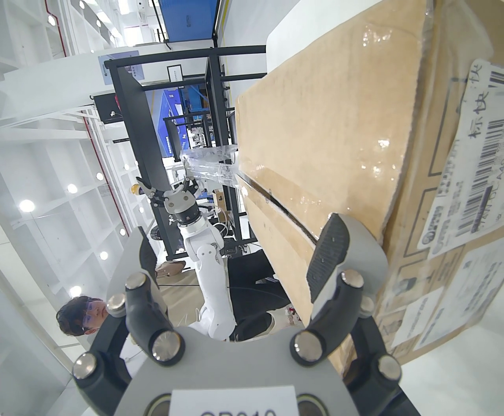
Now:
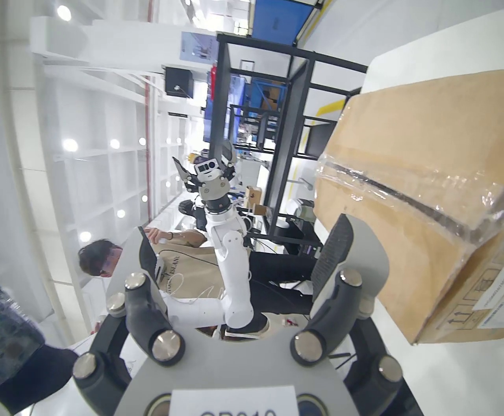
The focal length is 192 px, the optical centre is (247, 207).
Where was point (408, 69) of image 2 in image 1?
[298, 40]
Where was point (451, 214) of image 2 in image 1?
hidden
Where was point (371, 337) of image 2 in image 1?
on the gripper
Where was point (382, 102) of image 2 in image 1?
[247, 102]
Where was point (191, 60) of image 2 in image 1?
hidden
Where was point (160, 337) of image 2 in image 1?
on the gripper
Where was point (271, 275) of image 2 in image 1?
[257, 275]
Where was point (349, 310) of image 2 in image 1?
on the gripper
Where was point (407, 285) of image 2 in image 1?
hidden
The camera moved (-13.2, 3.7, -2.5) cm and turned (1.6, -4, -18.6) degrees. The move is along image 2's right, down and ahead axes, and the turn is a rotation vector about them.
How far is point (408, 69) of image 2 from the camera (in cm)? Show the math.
In image 1: (298, 40)
Lens distortion: too large to triangulate
Depth by eye ≈ 38.8 cm
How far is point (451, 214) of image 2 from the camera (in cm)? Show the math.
In image 1: hidden, so can't triangulate
Depth by eye ≈ 14.9 cm
